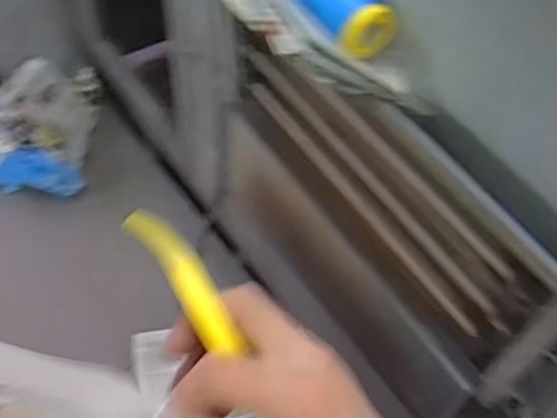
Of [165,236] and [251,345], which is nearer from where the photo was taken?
[251,345]

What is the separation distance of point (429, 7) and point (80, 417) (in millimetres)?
649

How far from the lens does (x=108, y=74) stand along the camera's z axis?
2.06m

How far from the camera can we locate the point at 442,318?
2.825 ft

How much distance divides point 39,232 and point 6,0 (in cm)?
71.4

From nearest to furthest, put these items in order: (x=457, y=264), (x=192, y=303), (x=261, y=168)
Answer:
(x=192, y=303) < (x=457, y=264) < (x=261, y=168)

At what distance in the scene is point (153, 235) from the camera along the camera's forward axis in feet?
1.06

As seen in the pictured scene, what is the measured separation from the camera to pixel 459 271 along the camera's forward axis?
0.78 meters

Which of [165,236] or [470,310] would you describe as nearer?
[165,236]

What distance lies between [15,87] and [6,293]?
0.67 meters

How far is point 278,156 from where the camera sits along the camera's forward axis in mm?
1099

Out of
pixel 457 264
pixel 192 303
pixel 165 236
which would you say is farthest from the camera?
pixel 457 264

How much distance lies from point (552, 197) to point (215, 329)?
52.1cm

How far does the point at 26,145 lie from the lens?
6.207ft

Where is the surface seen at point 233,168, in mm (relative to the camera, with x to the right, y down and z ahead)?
(-92, -82, 1274)

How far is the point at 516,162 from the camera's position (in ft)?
2.36

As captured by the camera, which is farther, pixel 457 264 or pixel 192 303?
pixel 457 264

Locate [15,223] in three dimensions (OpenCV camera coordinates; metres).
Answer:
(-0.862, 0.049, 1.993)

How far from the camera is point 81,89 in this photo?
215.2cm

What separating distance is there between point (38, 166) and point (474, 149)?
4.782ft

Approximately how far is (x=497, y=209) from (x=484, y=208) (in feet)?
0.05

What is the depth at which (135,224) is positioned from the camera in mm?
325

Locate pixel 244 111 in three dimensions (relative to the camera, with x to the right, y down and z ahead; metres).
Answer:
(-0.064, -0.176, 1.144)
